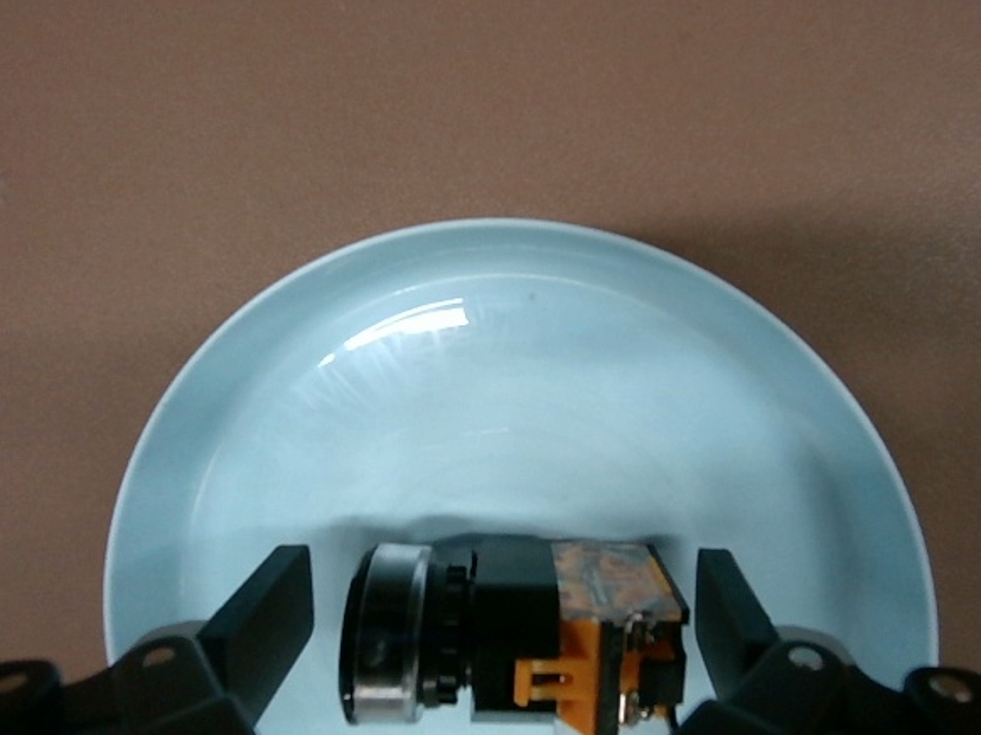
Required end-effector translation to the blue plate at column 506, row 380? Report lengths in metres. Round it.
Roughly 0.00 m right, 0.05 m up and 0.01 m back.
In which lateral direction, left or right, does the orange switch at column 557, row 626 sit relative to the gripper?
Confirmed: right.
